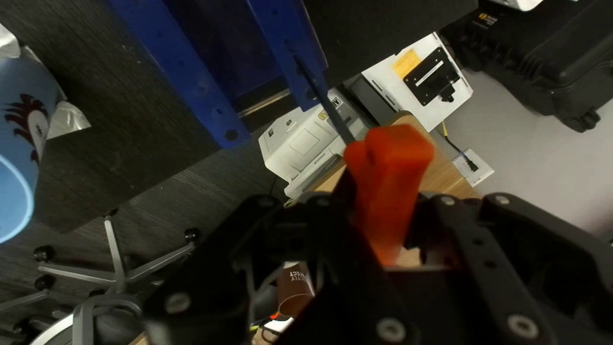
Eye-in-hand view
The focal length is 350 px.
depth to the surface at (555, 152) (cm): 115.8
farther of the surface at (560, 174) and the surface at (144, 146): surface at (560, 174)
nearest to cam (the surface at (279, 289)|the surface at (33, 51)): surface at (33, 51)
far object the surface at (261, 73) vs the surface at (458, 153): surface at (458, 153)
